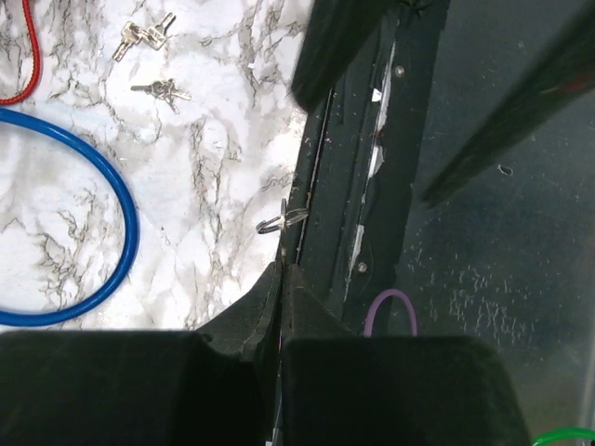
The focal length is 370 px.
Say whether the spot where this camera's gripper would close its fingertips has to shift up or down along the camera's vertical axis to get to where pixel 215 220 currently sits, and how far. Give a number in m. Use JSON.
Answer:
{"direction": "up", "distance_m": 0.026}

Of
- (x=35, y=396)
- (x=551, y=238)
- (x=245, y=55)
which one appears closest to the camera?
(x=35, y=396)

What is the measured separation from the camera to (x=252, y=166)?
15.55 inches

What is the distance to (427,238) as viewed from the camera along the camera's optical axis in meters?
0.455

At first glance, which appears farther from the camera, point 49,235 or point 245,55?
point 245,55

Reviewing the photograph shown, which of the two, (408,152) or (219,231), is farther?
(408,152)

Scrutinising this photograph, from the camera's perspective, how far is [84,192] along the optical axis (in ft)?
1.148

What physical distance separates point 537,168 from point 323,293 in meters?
0.354

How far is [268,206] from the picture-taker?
1.315 feet

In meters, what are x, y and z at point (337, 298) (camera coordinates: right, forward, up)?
(0.044, 0.425, -0.083)

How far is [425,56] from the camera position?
0.448 meters

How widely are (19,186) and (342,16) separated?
1.233ft

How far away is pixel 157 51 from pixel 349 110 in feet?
0.703

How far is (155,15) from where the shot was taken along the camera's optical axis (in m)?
0.363

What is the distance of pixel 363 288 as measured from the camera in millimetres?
432

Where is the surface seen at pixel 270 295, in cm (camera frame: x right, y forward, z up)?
(-0.9, 10.7, -2.0)

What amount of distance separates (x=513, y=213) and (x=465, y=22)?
258 millimetres

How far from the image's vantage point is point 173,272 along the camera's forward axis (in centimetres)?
37.5

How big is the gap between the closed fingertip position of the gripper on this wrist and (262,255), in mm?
254

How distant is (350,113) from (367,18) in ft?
1.177

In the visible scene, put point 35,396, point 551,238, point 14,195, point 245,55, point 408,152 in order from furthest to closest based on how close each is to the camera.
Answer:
point 551,238 > point 408,152 > point 245,55 > point 14,195 > point 35,396

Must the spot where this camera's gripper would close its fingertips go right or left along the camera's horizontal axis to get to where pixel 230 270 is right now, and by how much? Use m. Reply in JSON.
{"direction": "left", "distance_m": 0.069}

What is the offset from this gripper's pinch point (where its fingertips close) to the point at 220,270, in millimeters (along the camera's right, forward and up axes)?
(-78, 239, -27)

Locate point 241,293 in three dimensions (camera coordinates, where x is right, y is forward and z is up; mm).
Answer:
(-64, 395, -71)

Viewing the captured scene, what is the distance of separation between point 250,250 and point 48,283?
19.5 centimetres

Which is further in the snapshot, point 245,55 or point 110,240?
point 245,55

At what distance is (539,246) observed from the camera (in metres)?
0.508
